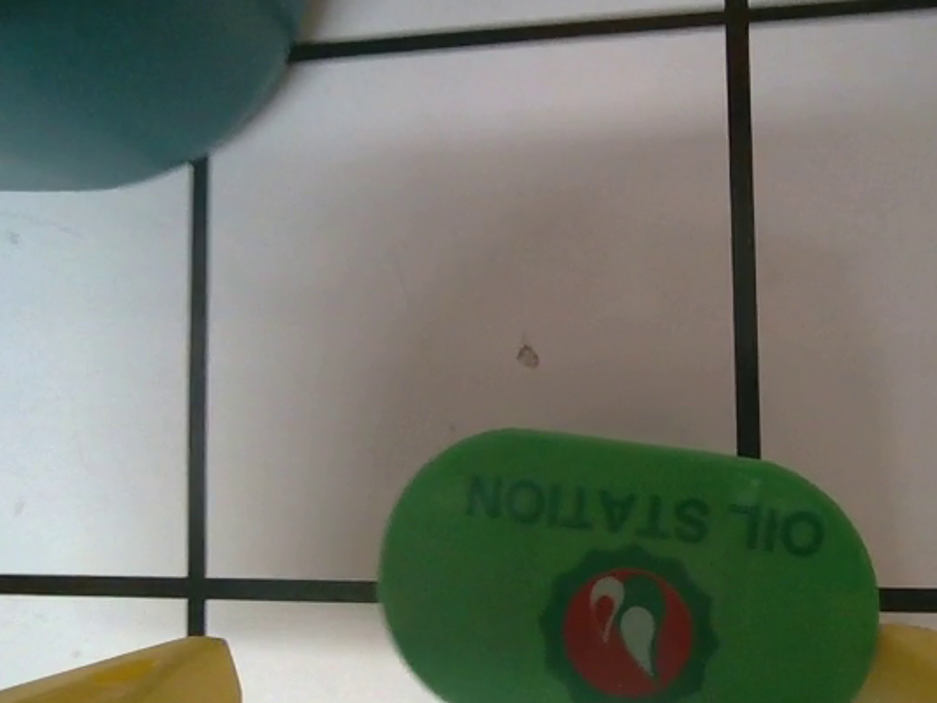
Q1. If the image were rotated a full 360 degrees, which side would the green lego at column 663, row 603 be on, left or right?
A1. right

Q2. One statement says the green lego at column 663, row 603 is right of the image centre; another says it is left. Which should be rejected, the second or the first?
A2. the second

